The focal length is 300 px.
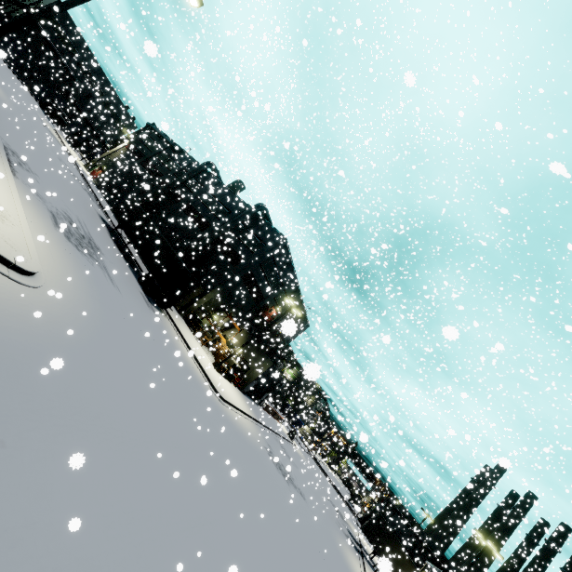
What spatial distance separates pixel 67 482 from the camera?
5446mm

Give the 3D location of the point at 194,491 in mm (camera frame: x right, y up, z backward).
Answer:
(-2907, -6482, -9449)

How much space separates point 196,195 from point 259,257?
16008 millimetres

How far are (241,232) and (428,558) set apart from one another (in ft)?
313

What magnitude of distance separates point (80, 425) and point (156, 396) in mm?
5334

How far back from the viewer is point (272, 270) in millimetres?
38186

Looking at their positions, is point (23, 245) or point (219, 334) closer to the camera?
point (23, 245)

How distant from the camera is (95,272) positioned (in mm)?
16092

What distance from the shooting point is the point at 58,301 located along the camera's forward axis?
993 centimetres

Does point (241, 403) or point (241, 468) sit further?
point (241, 403)

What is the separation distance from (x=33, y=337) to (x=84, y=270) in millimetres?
8290

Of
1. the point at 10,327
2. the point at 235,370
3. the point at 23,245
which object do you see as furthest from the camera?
the point at 235,370

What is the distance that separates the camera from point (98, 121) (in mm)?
71184

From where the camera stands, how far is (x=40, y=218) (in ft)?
46.2

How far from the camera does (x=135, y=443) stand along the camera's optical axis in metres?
8.30

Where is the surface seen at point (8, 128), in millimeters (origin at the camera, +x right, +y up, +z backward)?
(-19620, 11110, -21032)

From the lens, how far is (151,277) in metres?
25.7

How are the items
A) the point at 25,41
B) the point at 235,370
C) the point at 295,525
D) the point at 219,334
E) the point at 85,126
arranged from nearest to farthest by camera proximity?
the point at 295,525
the point at 235,370
the point at 219,334
the point at 25,41
the point at 85,126

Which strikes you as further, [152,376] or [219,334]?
[219,334]

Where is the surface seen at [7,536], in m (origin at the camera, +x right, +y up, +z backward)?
(-3.75, -3.36, -4.04)

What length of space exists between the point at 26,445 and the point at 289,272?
119 ft

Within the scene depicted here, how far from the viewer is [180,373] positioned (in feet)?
57.9

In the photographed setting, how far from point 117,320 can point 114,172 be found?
47076 millimetres
